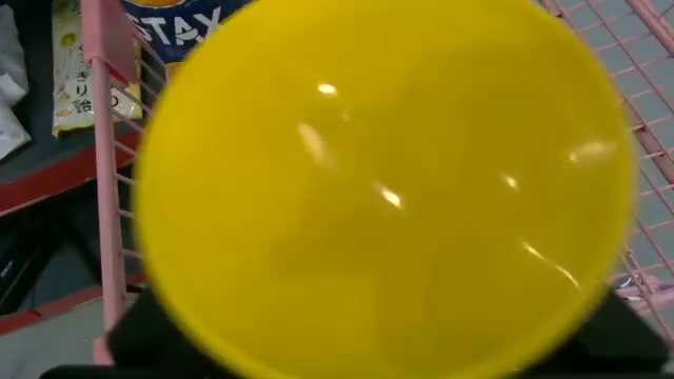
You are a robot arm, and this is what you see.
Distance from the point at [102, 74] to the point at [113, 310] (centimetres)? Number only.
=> 12.8
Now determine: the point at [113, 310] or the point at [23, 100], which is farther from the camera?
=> point at [23, 100]
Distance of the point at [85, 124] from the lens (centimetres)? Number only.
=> 45.9
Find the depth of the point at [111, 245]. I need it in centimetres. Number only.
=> 15.8
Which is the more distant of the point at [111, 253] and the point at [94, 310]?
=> point at [94, 310]
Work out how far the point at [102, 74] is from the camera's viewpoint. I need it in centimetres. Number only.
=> 19.1
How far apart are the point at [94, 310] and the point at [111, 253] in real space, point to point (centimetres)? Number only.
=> 103.6
